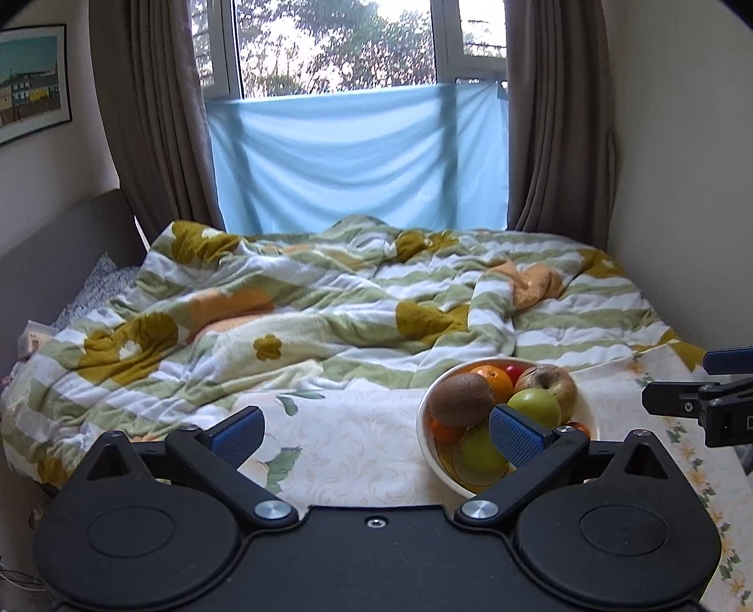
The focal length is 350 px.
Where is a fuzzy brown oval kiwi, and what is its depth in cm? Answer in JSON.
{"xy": [461, 400], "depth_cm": 30.8}
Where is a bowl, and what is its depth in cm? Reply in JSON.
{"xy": [445, 455], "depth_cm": 33.2}
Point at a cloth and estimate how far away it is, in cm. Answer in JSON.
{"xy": [558, 56], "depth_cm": 87.0}
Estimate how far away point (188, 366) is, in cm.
76.8
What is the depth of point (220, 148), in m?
1.305
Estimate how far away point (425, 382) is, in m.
0.615
